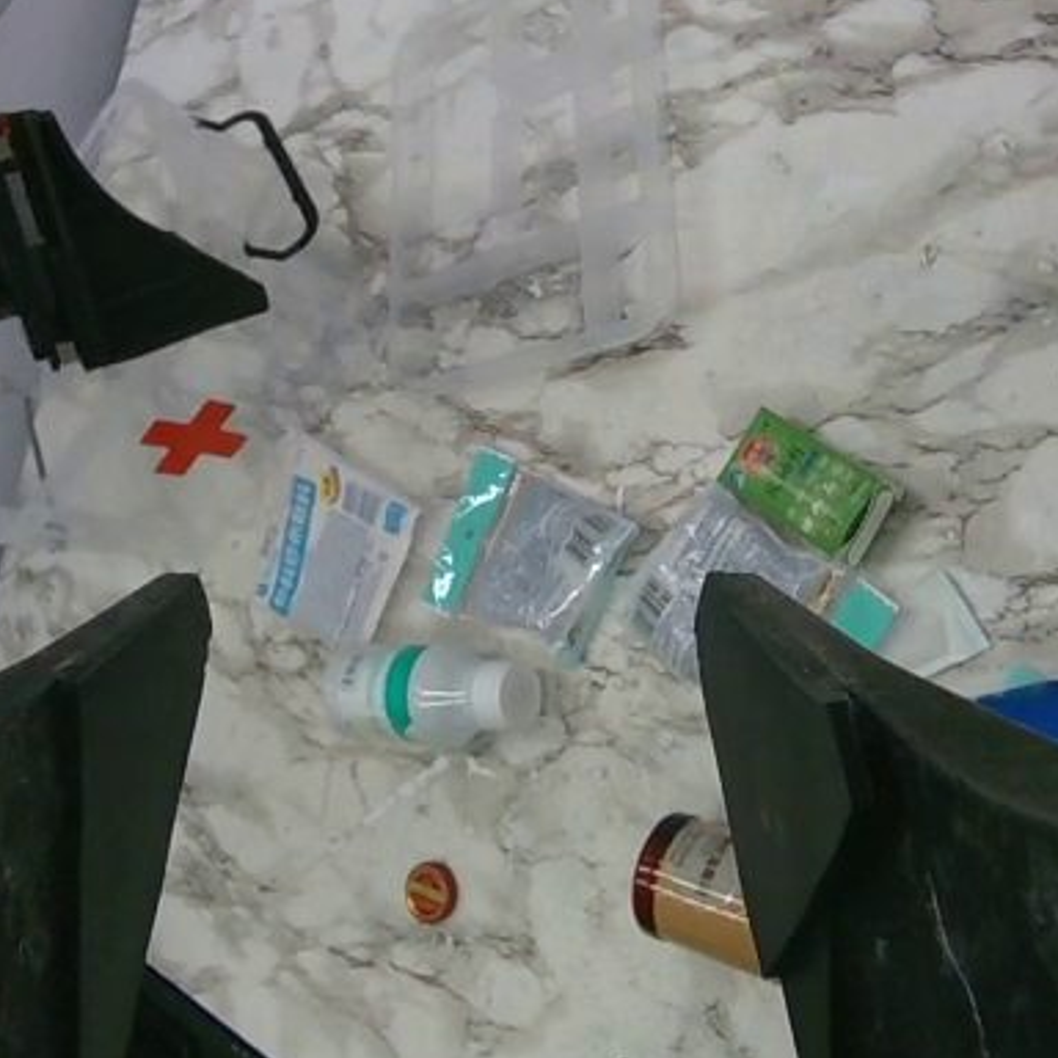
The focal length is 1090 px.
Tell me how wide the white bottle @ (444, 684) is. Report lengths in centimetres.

about 4.5 centimetres

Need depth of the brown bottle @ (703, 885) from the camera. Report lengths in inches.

about 14.3 inches

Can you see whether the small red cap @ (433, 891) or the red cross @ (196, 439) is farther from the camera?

the red cross

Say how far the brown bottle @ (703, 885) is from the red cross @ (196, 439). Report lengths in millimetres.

about 430 millimetres

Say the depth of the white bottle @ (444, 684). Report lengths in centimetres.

about 45.7 centimetres

